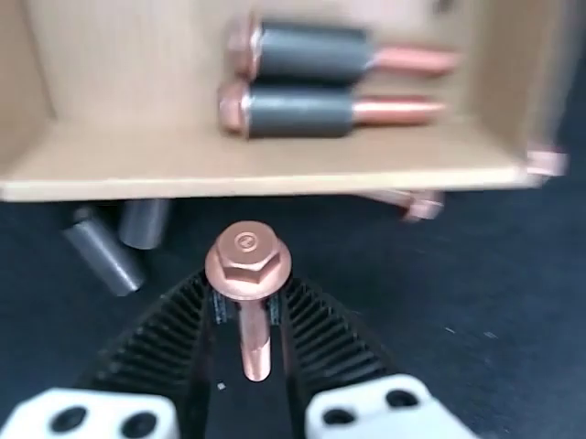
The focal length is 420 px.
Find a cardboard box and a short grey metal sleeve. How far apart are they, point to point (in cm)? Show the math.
Cardboard box: pixel (108, 81), depth ≈ 13.6 cm
Short grey metal sleeve: pixel (324, 54), depth ≈ 11.9 cm
Offset in the image plane ≈ 6.9 cm
Depth offset = 13.6 − 11.9 = 1.7 cm
Total distance = √(offset in the image plane² + depth offset²) = √(6.9² + 1.7²) = 7.1 cm
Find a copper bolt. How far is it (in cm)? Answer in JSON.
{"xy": [249, 260], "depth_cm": 10.9}
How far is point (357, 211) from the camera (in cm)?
15.5
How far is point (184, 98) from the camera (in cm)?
13.8
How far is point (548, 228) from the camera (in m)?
0.15
